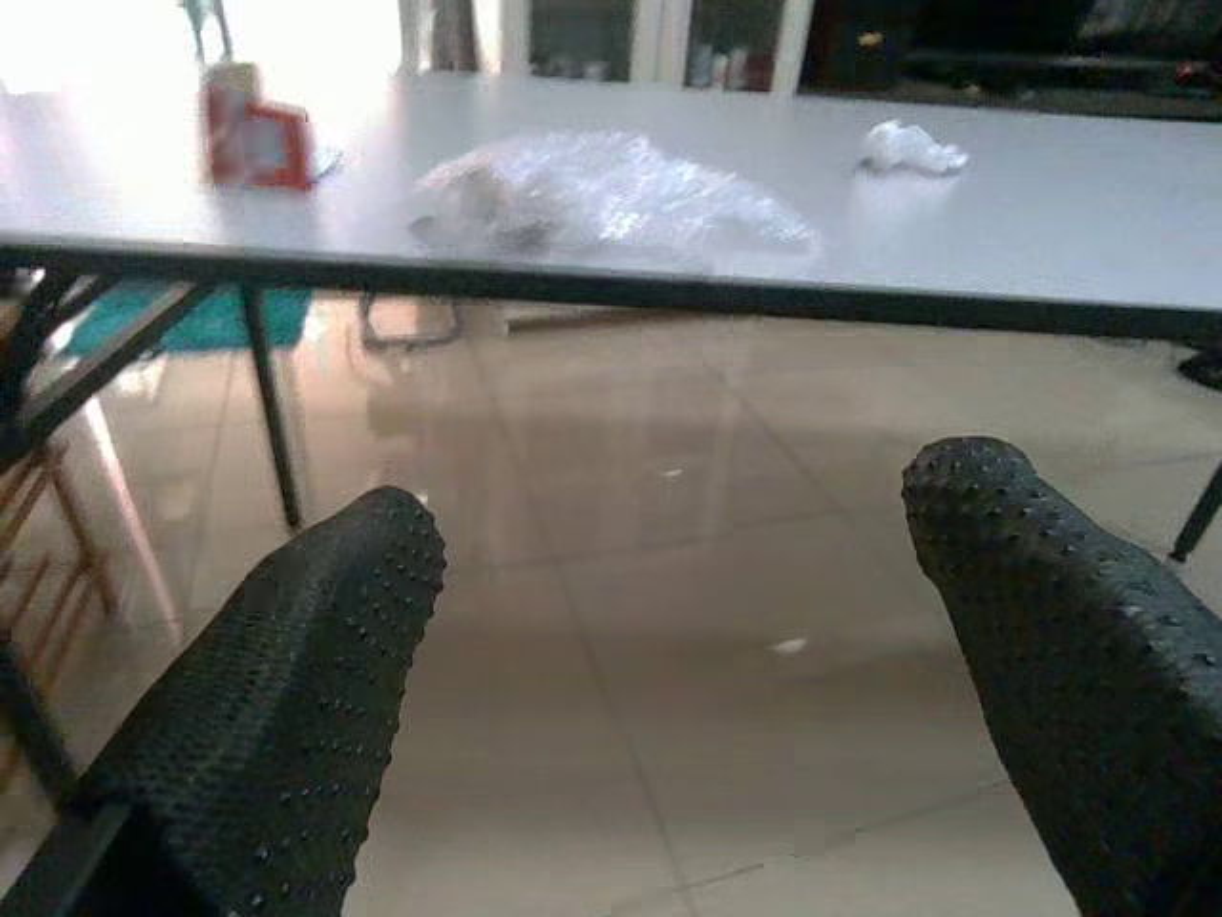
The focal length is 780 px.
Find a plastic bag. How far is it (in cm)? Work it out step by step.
Pixel: (575, 191)
Endpoints: (418, 184), (796, 210)
Size in the image = √((796 − 418)² + (210 − 184)²) = 379 px
True size ≈ 20.8 cm
Distance = focal length × true size / size in the image = 780 × 20.8 / 379 = 42.8 cm
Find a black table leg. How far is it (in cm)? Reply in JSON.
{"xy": [264, 383], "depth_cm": 102.7}
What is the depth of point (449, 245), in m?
0.389
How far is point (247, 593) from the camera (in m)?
0.077
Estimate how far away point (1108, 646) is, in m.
0.064
